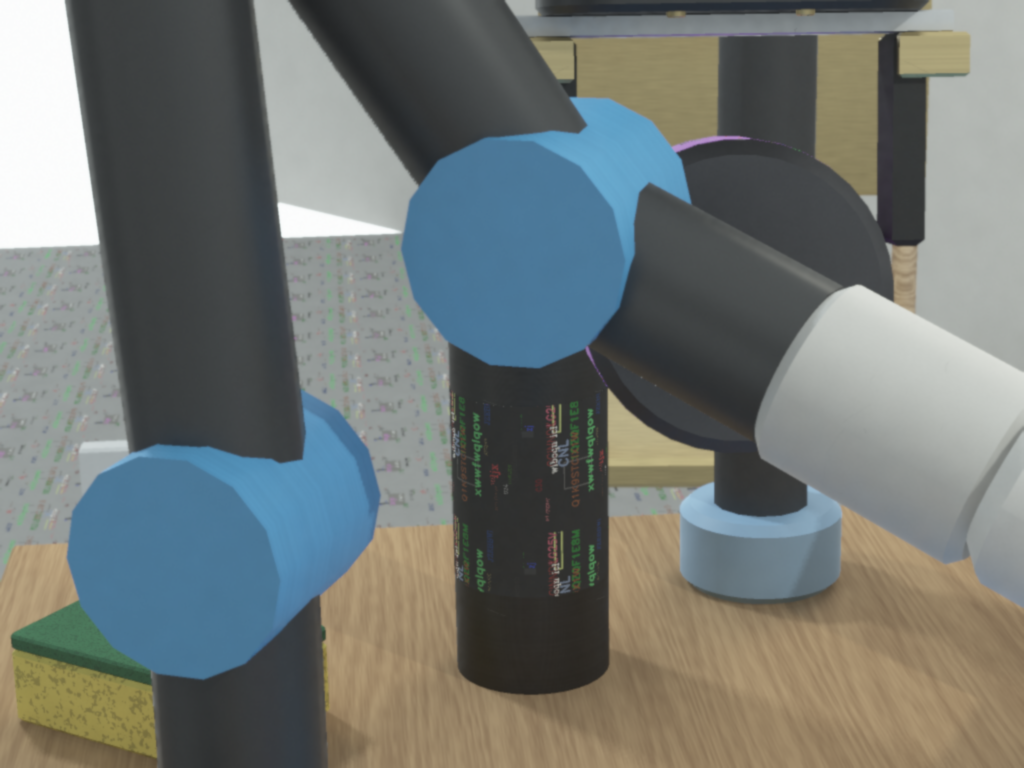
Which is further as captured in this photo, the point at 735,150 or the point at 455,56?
the point at 735,150

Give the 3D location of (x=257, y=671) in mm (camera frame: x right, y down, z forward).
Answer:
(-59, 67, 512)

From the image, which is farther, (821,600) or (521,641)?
(821,600)

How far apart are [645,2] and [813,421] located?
0.141 meters

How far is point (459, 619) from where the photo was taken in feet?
2.784

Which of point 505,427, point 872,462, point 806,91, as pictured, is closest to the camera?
point 872,462

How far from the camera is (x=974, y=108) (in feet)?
12.562

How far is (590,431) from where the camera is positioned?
0.816m

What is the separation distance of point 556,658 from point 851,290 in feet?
1.213

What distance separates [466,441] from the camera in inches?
32.21

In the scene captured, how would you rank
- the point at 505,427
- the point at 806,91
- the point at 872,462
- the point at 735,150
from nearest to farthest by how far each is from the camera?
the point at 872,462 → the point at 735,150 → the point at 505,427 → the point at 806,91

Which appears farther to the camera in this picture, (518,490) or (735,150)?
(518,490)

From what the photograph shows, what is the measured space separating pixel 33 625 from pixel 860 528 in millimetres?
383

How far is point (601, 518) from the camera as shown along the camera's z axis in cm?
83.2

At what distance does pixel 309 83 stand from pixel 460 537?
14.703ft

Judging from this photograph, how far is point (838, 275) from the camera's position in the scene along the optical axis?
1.925 ft

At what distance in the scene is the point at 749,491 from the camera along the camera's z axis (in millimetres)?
914

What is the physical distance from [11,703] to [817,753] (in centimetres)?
30.5

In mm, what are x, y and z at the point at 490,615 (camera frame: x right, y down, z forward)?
(-8, 88, 831)

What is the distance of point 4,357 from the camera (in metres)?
4.137

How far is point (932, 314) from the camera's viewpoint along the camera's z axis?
157.18 inches

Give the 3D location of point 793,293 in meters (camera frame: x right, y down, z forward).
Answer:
(0.063, -0.020, 0.489)

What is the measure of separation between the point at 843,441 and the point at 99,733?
40.8 centimetres
